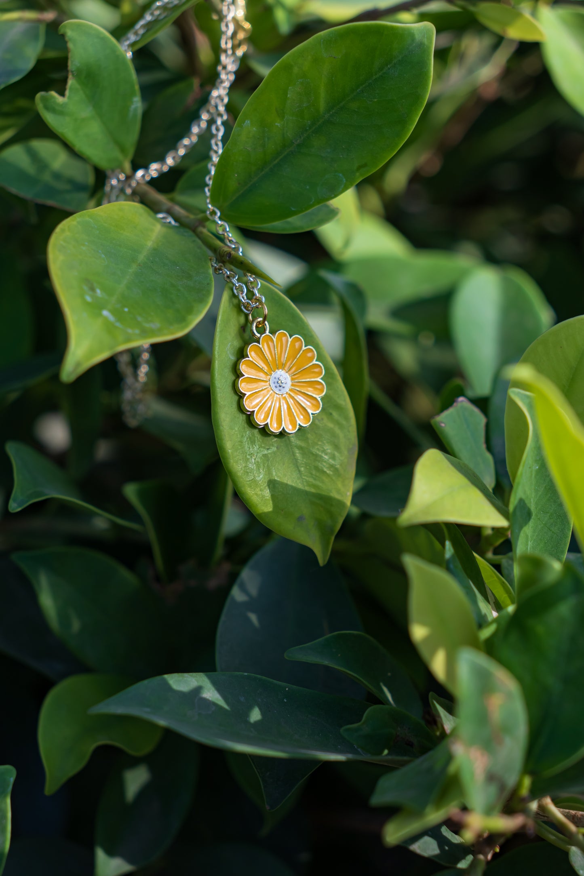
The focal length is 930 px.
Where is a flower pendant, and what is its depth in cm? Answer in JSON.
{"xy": [281, 383], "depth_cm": 17.7}
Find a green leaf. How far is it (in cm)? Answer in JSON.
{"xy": [244, 714], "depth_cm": 16.2}
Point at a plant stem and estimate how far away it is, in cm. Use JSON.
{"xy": [199, 230], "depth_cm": 18.4}
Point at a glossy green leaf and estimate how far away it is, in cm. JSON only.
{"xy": [295, 460], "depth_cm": 17.6}
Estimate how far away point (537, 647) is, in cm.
14.6
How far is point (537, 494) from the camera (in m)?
0.173
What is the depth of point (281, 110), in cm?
17.7
